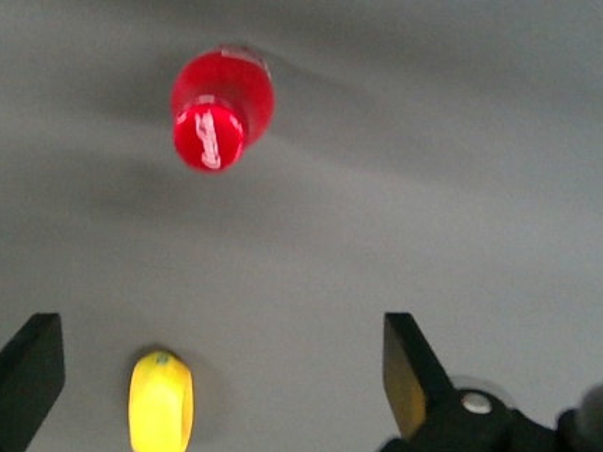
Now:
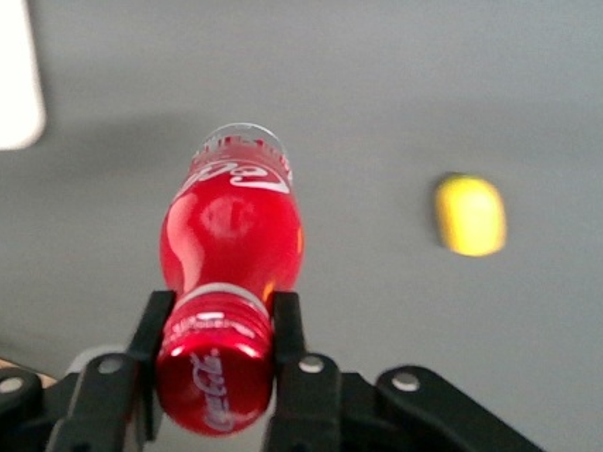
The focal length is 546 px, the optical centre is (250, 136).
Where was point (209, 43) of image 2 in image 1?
out of view
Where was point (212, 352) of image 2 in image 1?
moved
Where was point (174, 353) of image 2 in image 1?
moved
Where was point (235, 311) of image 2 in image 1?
moved
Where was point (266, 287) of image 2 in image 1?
moved
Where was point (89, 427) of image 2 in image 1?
on the gripper
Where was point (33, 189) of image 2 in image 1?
out of view
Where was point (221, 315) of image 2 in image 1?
moved
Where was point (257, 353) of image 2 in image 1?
moved
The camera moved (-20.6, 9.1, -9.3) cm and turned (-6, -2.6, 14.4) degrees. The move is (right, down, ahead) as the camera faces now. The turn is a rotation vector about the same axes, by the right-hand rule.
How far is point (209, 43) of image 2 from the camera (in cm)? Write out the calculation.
Match in image 1: out of view, so can't triangulate
Depth by eye ≈ 48.2 cm
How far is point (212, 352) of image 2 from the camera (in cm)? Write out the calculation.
Match in image 1: it moved, so can't triangulate
Depth by eye ≈ 11.4 cm
